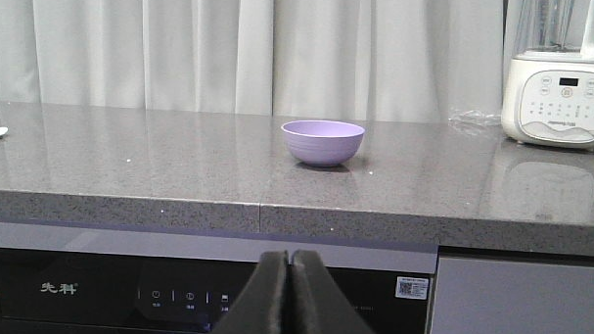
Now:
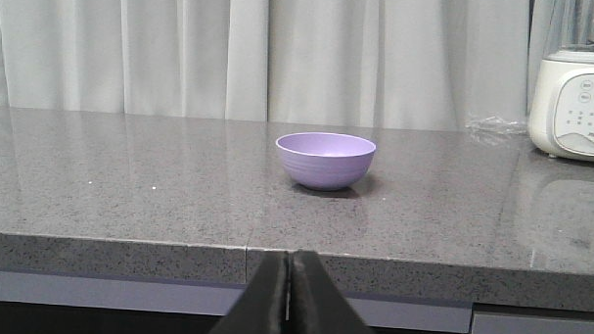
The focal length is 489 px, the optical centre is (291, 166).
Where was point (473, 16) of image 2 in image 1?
[454, 21]
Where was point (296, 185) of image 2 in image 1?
[298, 163]
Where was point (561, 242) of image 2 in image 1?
[509, 201]
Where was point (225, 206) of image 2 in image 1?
[241, 177]
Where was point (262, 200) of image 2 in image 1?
[271, 173]
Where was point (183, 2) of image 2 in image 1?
[198, 10]
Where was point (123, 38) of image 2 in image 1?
[145, 42]
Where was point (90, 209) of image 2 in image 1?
[133, 178]
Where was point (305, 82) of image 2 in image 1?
[306, 81]
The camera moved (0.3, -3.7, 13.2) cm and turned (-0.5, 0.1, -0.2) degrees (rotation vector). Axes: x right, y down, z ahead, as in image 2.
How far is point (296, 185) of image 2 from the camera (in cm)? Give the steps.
Match in image 1: (298, 163)
Lens distortion: small
Without the rotation = (298, 163) rotated by (0.5, -0.1, 0.2) degrees = (297, 159)
Shift in y = 159 - 185 = -26 px
Pixels from centre = 159 - 166 = -7 px
Depth = (focal length * move down - pixels from centre * move ahead) / shift = (489 * (-3.7) - (-7) * 13.2) / (-26) = (-1809.3 - (-92.4)) / (-26) = -1716.9 / (-26) = 66.0 cm
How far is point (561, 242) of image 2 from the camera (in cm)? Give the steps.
Match in image 1: (509, 201)
Lens distortion: small
Without the rotation = (509, 201) rotated by (0.5, -0.1, 0.2) degrees = (508, 197)
Shift in x = 508 - 561 = -53 px
Pixels from centre = 508 - 291 = 217 px
Depth = (focal length * move right - pixels from centre * move ahead) / shift = (489 * 0.3 - 217 * 13.2) / (-53) = (146.7 - 2864.4) / (-53) = -2717.7 / (-53) = 51.3 cm
